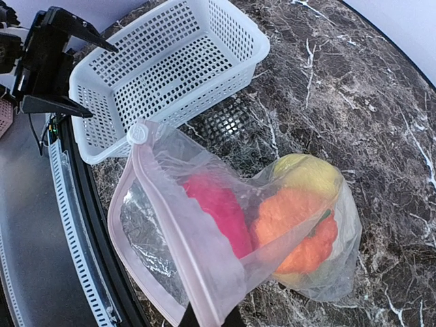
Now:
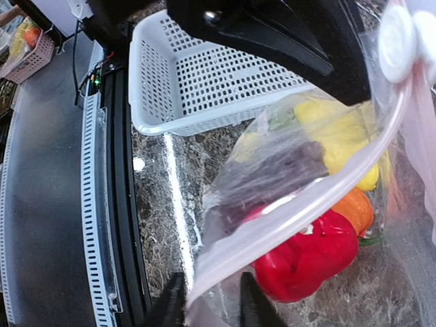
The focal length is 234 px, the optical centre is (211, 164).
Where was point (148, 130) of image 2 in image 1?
[93, 160]
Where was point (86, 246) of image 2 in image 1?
[79, 272]
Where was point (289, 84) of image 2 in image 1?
[208, 84]
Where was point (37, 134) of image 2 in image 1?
[18, 189]
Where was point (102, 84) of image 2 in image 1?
[59, 131]
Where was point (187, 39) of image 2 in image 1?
[116, 73]
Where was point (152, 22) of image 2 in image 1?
[83, 66]
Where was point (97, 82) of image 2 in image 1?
[54, 130]
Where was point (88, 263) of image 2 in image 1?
[84, 287]
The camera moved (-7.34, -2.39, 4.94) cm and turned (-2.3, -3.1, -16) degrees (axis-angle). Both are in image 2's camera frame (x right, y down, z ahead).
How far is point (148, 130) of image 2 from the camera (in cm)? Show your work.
Same point in image 1: (93, 160)
Lens distortion: too large to triangulate
Estimated depth ≈ 28.6 cm
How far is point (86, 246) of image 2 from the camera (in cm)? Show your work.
Same point in image 1: (79, 272)
Lens distortion: too large to triangulate
Estimated depth ≈ 37.3 cm
